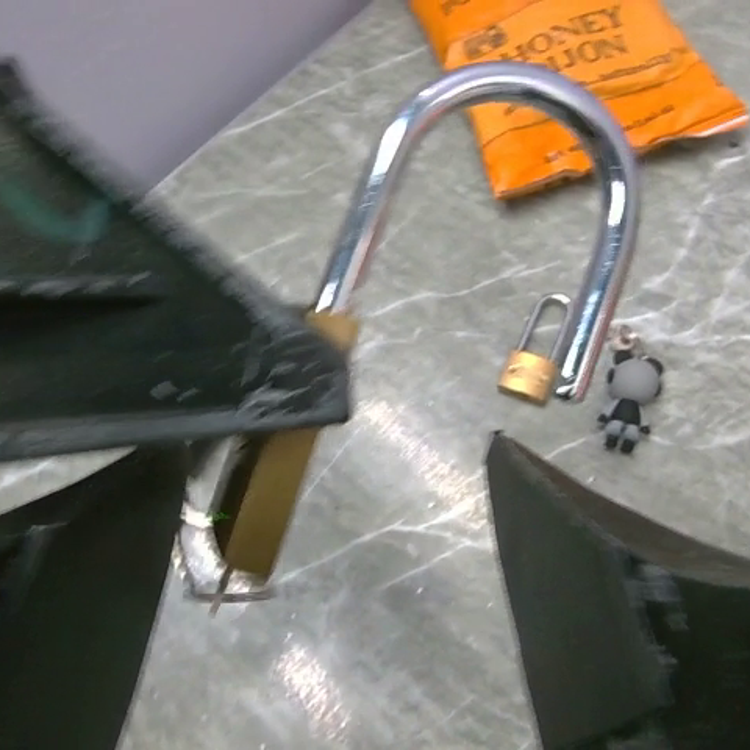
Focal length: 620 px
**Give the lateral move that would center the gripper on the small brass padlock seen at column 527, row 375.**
right by 10.8 centimeters

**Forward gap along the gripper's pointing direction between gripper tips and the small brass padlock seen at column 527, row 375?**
15.8 centimeters

